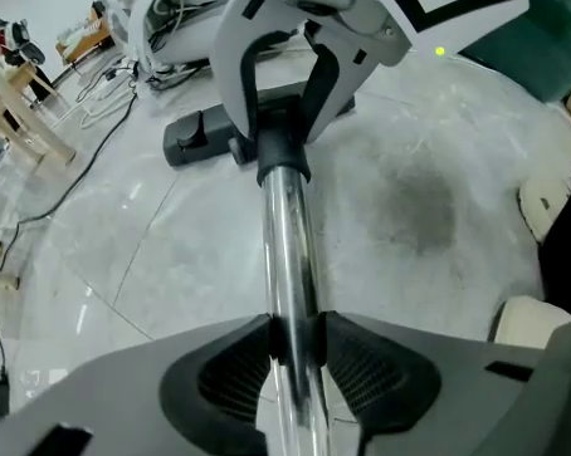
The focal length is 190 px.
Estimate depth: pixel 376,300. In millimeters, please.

148mm.

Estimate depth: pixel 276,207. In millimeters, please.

116mm.

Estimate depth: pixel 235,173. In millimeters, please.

209mm.

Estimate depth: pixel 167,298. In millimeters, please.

162mm.

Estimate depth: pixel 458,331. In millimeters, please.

126mm.

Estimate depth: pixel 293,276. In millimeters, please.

103mm.

